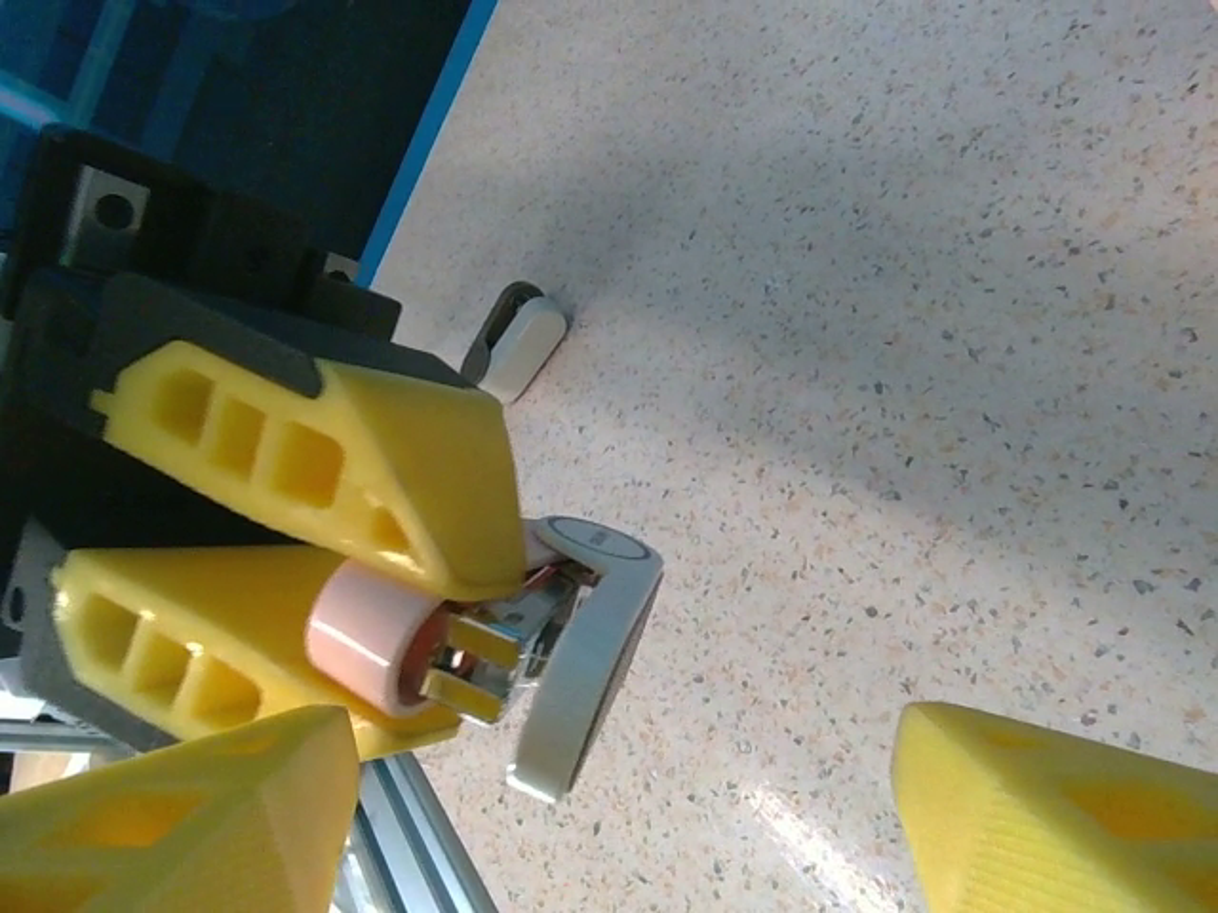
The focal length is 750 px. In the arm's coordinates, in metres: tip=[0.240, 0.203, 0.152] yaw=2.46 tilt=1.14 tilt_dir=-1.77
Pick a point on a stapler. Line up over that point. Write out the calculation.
Stapler: pixel (573, 657)
Where the gripper would land: (1033, 788)
Offset right in the image: about -0.009 m
Offset up in the image: about 0.012 m
Image right, in the arm's axes = (cos(yaw), sin(yaw)) = (cos(2.46), sin(2.46)) = (-0.777, 0.630)
Image up, in the arm's axes = (-sin(yaw), cos(yaw)) = (-0.630, -0.777)
Move = offset right * image right + offset up * image up = -0.009 * (-0.777, 0.630) + 0.012 * (-0.630, -0.777) = (-0.001, -0.015) m
Goal = tip + move = (0.240, 0.203) + (-0.001, -0.015) = (0.239, 0.188) m
Length of the move = sqrt((-0.001)^2 + (-0.015)^2) = 0.015 m
Lined up to begin with (within 0.02 m)? 0.015 < 0.02, so yes
